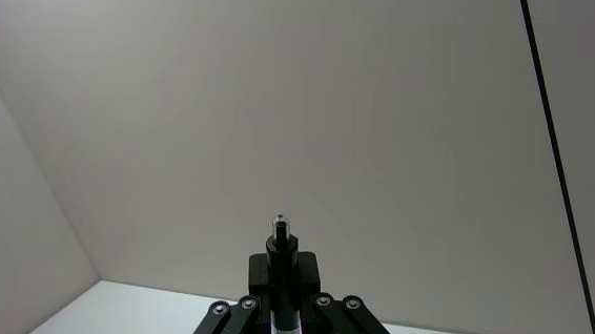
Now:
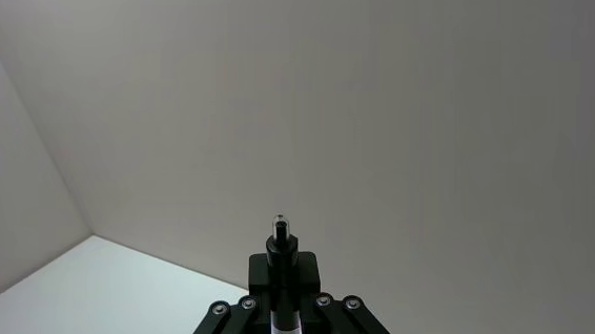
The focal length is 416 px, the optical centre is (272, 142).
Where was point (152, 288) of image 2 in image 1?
[171, 317]
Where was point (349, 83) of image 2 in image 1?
[348, 108]
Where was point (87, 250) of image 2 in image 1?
[97, 294]
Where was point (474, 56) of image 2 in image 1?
[440, 80]
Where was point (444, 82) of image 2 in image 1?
[420, 101]
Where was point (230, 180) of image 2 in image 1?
[246, 203]
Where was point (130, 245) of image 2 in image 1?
[140, 284]
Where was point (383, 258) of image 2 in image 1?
[385, 252]
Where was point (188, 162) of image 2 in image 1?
[205, 192]
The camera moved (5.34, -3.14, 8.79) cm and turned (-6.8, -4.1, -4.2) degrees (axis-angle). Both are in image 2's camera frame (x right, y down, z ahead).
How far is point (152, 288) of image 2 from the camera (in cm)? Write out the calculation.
Same point in image 1: (171, 317)
Lens distortion: small
Corrected for the turn = (171, 317) rotated by (6.8, 4.1, 4.2) degrees = (195, 253)
Parallax in x = 195 - 152 = 43 px
Pixels from centre = 195 - 272 = -77 px
Depth = (focal length × move right - pixels from centre × move ahead) / parallax = (416 × 5.34 - (-77) × 8.79) / 43 = (2221.44 - (-676.83)) / 43 = 2898.27 / 43 = 67.4 cm
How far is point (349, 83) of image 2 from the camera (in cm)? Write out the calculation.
Same point in image 1: (348, 108)
Lens distortion: small
Corrected for the turn = (348, 108) rotated by (6.8, 4.1, 4.2) degrees = (385, 64)
Parallax in x = 385 - 349 = 36 px
Pixels from centre = 385 - 272 = 113 px
Depth = (focal length × move right - pixels from centre × move ahead) / parallax = (416 × 5.34 - 113 × 8.79) / 36 = (2221.44 - 993.27) / 36 = 1228.17 / 36 = 34.1 cm
